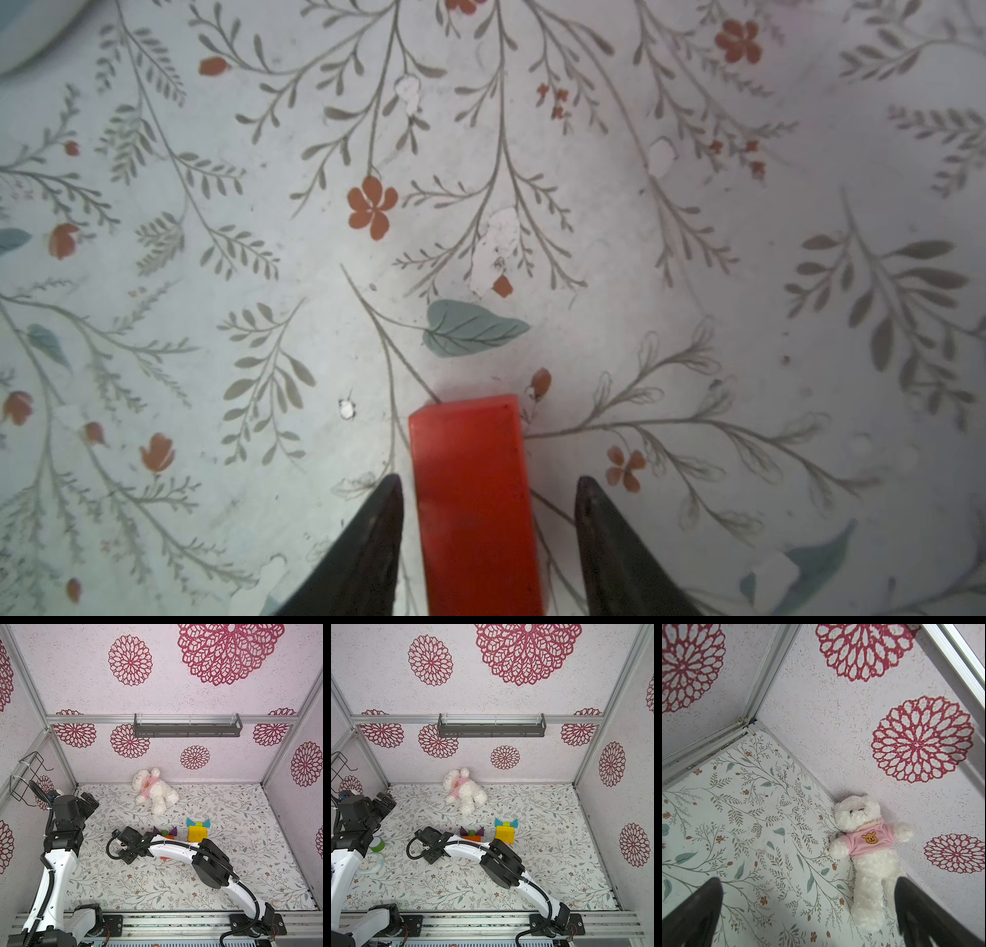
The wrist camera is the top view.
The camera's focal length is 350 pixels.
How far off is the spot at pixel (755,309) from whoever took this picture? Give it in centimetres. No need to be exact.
The depth is 10 centimeters.
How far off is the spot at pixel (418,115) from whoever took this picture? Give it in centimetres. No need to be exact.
The depth is 12 centimeters.
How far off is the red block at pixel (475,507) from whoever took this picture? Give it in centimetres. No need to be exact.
The depth is 9 centimeters.
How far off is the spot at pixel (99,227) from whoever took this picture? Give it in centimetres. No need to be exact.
The depth is 12 centimeters.
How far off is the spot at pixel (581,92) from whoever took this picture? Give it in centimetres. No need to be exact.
The depth is 11 centimeters.
